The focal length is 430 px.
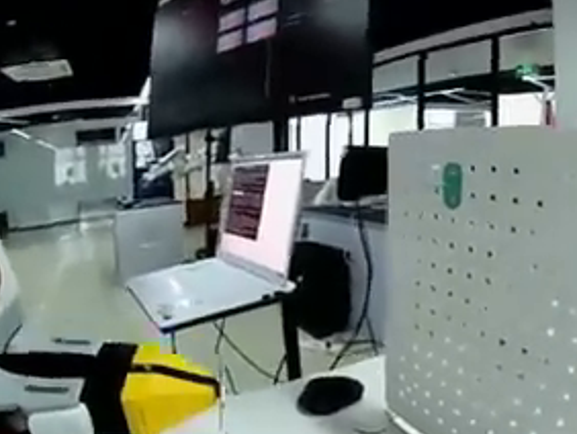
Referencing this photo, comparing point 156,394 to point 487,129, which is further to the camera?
point 487,129

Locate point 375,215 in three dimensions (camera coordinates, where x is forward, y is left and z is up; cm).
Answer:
(266.4, -54.1, 0.8)

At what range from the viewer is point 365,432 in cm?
49.8

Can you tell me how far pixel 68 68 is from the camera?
4.804 metres

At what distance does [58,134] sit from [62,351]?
6.006 m

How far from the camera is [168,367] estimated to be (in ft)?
0.677

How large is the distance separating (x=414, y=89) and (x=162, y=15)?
412.5 centimetres

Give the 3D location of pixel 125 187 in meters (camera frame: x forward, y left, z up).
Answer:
(5.453, 2.169, 0.427)

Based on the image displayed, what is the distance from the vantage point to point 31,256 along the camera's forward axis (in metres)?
4.922

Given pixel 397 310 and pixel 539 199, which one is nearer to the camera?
pixel 539 199

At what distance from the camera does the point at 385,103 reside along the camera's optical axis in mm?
4837

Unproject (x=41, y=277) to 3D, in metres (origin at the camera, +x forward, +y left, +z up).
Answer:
(4.319, 2.845, -0.577)

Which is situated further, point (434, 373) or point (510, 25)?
point (510, 25)

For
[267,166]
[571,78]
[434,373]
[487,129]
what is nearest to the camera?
[487,129]

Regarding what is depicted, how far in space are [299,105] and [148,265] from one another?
3728 millimetres

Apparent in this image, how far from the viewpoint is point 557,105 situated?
245.8cm

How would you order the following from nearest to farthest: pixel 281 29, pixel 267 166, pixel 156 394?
pixel 156 394
pixel 281 29
pixel 267 166

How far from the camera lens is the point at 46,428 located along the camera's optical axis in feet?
0.522

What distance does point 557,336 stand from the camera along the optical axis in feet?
0.936

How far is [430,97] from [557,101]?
211.4cm

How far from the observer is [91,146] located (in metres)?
5.332

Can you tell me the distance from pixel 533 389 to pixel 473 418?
9.4cm

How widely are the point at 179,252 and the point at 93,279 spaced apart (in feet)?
3.386
